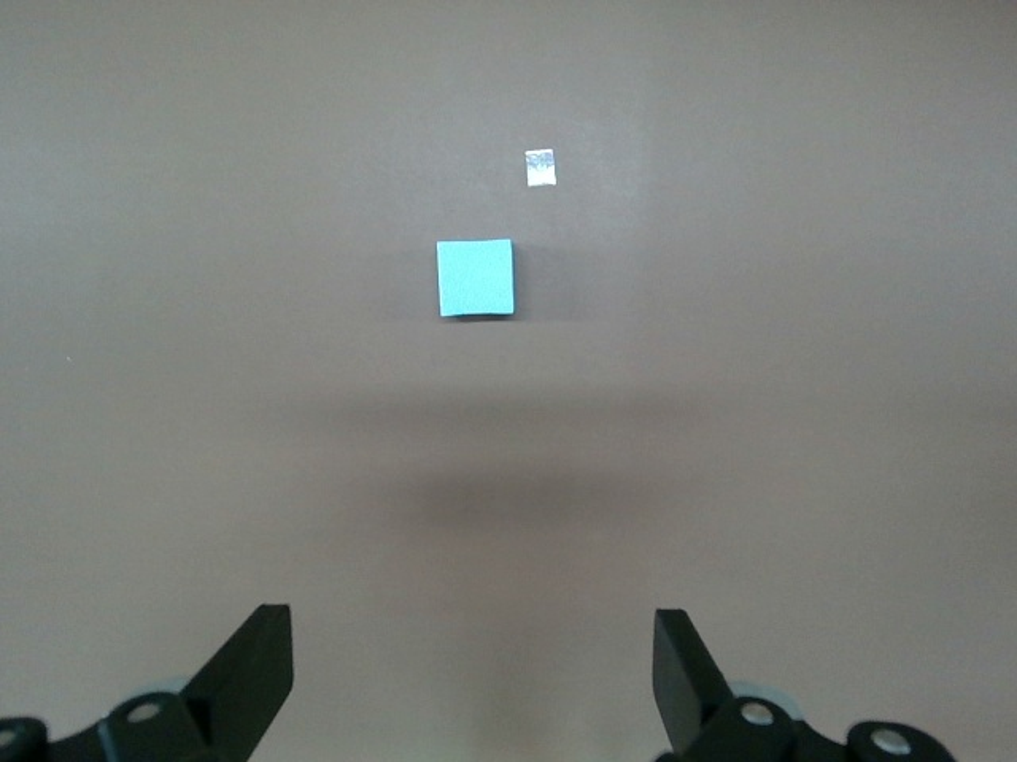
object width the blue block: 6.1 cm.
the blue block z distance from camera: 50.9 cm.
